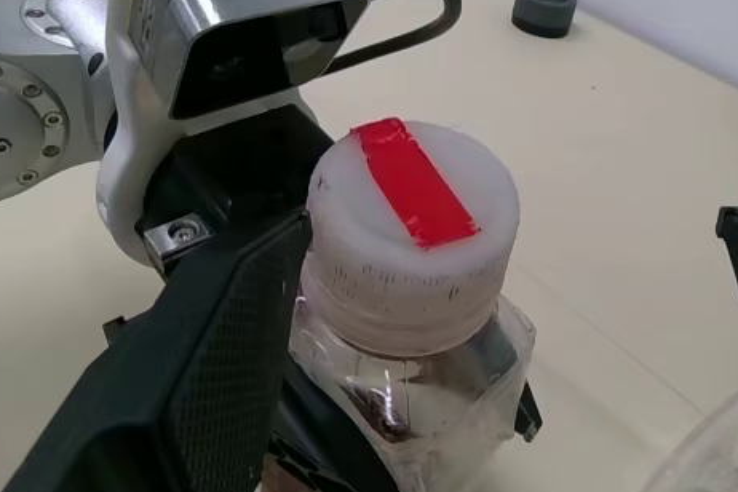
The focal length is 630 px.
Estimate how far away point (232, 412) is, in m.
0.069
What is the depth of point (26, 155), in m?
0.204
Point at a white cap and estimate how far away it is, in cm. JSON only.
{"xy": [400, 299], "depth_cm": 11.3}
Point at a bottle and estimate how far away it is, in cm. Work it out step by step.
Location: (406, 331)
Edge pixels: (394, 479), (439, 126)
Size in the image = √((439 - 394)² + (479 - 126)²) = 356 px
Real size ≈ 7.4 cm
Distance = focal length · real size / size in the image = 630 · 7.4 / 356 = 13.1 cm
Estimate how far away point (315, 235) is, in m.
0.119
